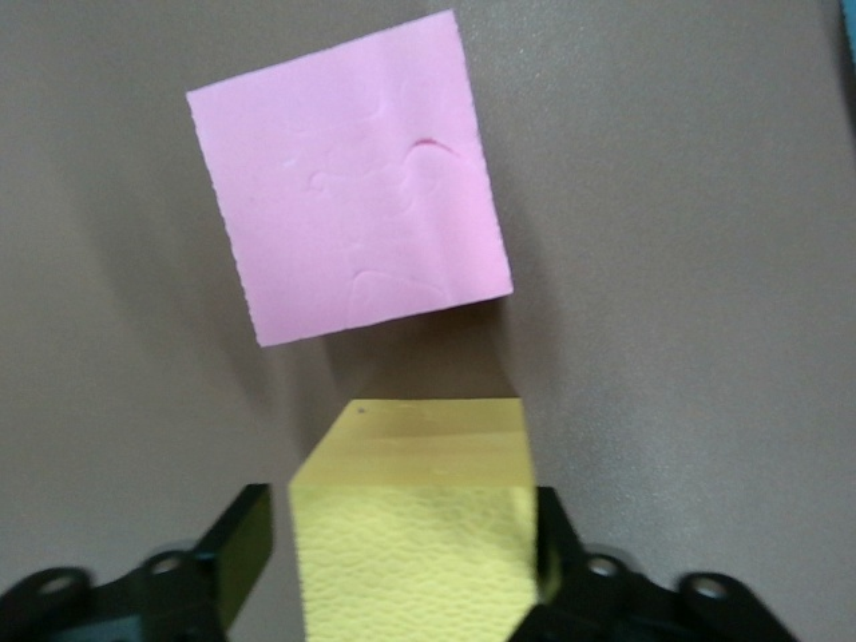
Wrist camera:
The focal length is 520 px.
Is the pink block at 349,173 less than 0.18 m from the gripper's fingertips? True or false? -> true
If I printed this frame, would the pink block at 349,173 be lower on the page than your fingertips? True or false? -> false
